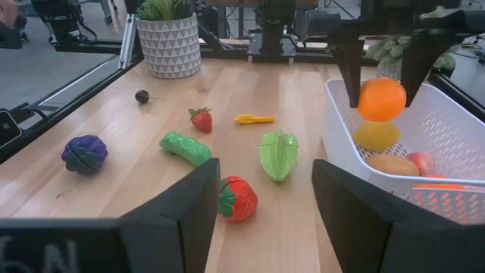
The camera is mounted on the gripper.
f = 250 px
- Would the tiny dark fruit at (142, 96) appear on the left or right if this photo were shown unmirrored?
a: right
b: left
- b
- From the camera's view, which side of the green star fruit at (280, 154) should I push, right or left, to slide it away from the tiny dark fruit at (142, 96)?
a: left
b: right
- a
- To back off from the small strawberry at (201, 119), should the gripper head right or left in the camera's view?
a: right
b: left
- a
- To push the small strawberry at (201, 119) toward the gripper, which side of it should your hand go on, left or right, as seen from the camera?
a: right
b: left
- b
